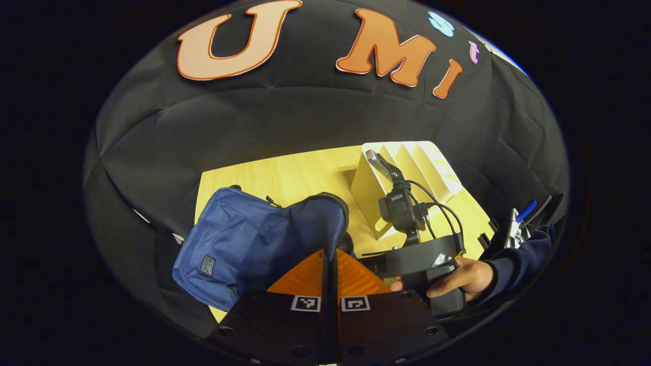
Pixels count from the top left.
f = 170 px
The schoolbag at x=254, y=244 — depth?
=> 0.316m from the camera.
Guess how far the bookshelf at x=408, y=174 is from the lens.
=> That's 0.477m.
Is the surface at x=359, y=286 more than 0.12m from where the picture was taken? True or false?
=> false
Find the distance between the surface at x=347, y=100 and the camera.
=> It's about 0.504m away.
